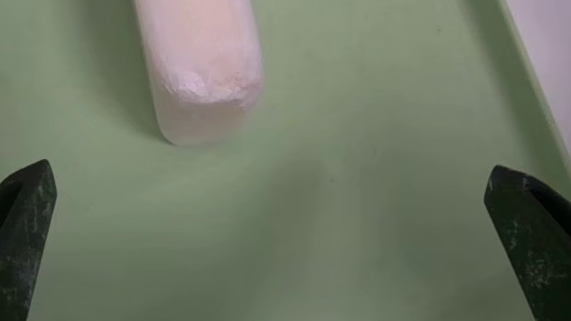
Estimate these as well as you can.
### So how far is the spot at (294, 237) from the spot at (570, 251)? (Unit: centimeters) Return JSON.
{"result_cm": 10.4}

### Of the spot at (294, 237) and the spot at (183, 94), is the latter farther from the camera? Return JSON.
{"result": false}

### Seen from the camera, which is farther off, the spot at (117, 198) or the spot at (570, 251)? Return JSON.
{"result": "spot at (117, 198)"}

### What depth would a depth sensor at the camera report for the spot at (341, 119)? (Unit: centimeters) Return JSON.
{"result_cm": 20.2}

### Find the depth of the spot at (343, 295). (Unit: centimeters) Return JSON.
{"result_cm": 19.2}

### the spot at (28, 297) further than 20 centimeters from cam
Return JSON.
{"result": false}

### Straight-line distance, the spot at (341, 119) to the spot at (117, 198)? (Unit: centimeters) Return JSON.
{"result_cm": 8.0}

